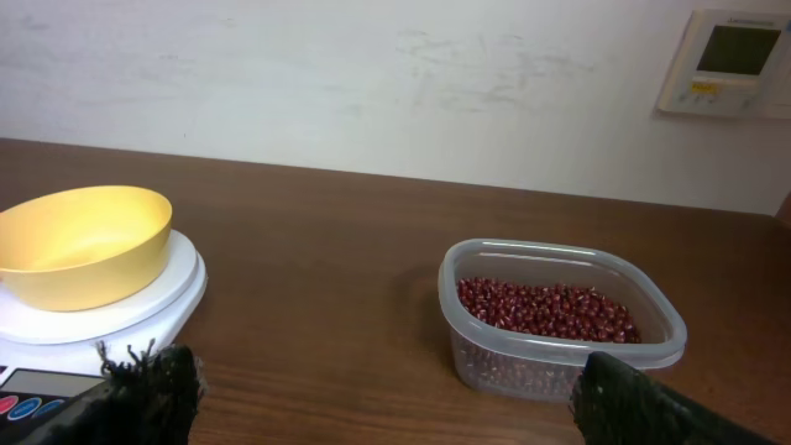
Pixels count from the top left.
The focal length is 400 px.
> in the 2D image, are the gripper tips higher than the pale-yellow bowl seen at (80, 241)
No.
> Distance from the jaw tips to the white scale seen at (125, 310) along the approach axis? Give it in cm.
Still 16 centimeters.
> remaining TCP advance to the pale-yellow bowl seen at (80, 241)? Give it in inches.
Looks like 9 inches.
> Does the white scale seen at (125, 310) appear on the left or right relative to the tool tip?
The white scale seen at (125, 310)? left.
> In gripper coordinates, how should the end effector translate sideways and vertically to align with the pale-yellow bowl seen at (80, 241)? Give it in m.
Go 0.26 meters to the left and 0.08 meters down.
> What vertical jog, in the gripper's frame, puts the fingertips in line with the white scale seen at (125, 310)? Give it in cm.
The up/down offset of the white scale seen at (125, 310) from the tool axis, in the tool frame, is 10 centimeters down.
